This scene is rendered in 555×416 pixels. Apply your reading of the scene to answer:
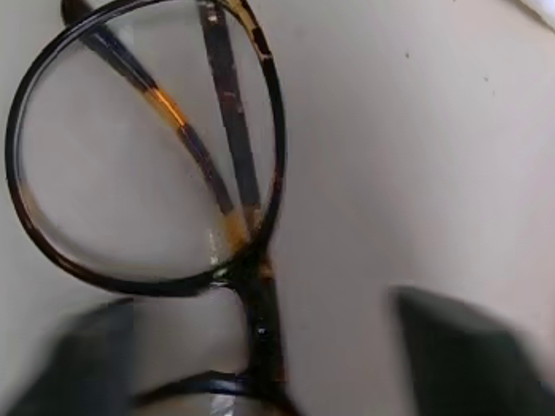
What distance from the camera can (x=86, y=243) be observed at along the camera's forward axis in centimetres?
10.9

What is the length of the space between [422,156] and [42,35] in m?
0.087

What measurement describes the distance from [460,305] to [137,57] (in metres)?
0.074

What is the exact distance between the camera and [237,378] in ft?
0.375

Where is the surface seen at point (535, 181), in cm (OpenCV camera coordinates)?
(6.4, -0.6, 16.6)

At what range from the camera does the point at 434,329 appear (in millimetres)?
90

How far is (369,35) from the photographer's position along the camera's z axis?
0.151 meters

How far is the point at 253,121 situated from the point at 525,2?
0.093 m

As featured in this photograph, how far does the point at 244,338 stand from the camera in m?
0.117

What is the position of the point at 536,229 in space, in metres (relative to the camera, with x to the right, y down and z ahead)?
(0.063, 0.006, 0.162)

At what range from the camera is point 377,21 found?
15.3 cm

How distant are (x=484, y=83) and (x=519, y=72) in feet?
0.044

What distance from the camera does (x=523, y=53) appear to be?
17.5 cm

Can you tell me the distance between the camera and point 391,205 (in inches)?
5.59

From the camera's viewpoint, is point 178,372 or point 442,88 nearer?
point 178,372

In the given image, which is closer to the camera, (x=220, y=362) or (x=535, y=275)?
(x=220, y=362)
